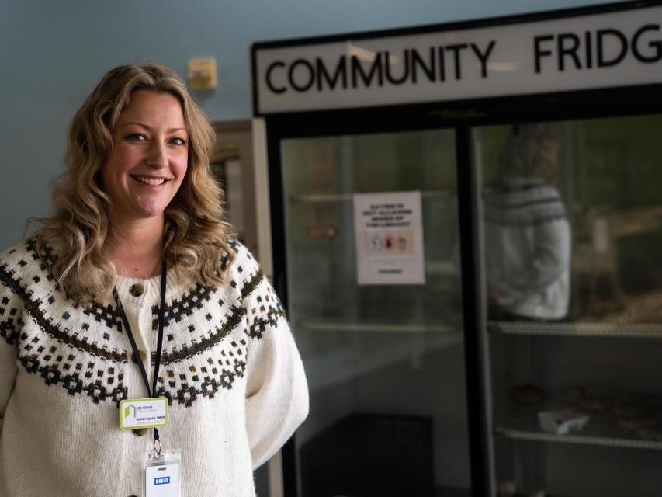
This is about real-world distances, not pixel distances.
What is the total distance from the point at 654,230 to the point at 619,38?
2.92ft

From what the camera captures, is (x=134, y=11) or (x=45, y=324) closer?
(x=45, y=324)

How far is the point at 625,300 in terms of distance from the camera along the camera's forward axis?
313cm

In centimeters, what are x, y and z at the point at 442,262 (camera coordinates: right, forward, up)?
(48, 339, -6)

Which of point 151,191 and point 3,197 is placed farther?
point 3,197

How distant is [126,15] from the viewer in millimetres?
3820

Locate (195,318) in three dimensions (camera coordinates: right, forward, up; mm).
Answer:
(-306, 1772, -157)

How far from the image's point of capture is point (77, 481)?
164cm

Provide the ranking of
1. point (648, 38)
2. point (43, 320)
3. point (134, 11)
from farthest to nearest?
1. point (134, 11)
2. point (648, 38)
3. point (43, 320)

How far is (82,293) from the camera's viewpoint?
170 centimetres

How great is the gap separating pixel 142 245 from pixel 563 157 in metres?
1.98

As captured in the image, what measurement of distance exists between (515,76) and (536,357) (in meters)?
1.25

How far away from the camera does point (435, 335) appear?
137 inches

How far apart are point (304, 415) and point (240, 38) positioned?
6.99 feet

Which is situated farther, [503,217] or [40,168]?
[40,168]

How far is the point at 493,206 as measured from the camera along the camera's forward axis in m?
3.21

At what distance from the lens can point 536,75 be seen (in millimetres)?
2580

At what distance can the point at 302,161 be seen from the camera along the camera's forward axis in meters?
3.39

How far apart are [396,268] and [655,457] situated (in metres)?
1.29

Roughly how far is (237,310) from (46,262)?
17.3 inches

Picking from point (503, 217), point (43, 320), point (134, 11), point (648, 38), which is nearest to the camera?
point (43, 320)

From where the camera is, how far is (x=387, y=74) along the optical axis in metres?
2.75

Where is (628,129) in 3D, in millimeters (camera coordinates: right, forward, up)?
(1144, 3039, 459)
